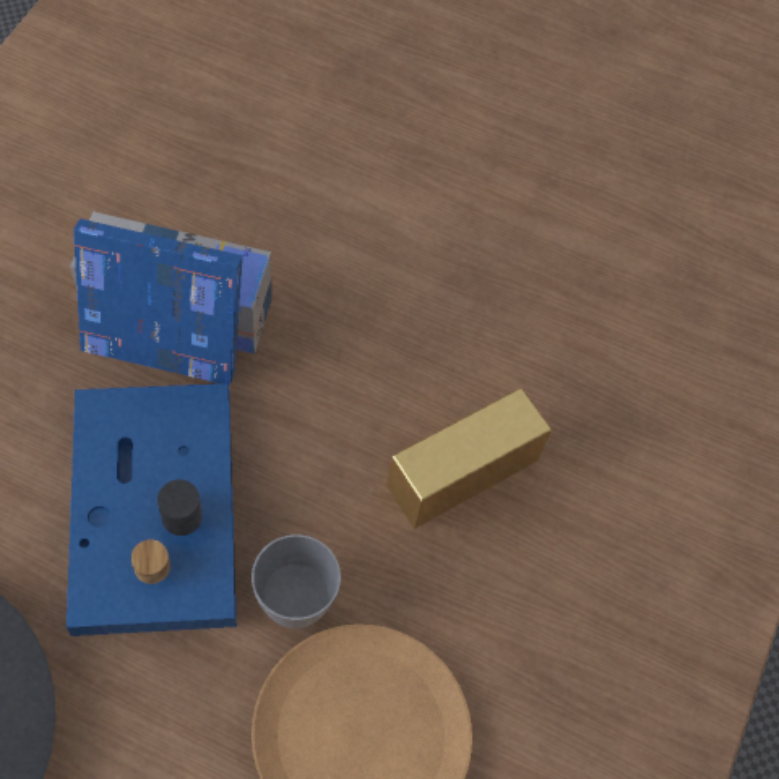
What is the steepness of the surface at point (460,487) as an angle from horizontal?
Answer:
around 89 deg
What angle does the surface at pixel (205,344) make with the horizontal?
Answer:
around 73 deg
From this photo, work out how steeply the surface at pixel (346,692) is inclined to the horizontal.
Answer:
around 0 deg
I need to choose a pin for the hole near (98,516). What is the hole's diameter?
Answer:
around 15 millimetres
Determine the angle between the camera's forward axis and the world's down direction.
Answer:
around 28 deg
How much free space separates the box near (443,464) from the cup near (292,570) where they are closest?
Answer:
around 65 millimetres
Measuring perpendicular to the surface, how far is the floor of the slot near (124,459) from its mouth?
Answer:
around 12 millimetres
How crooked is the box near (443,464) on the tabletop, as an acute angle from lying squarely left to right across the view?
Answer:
around 32 deg
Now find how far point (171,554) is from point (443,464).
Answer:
around 186 millimetres
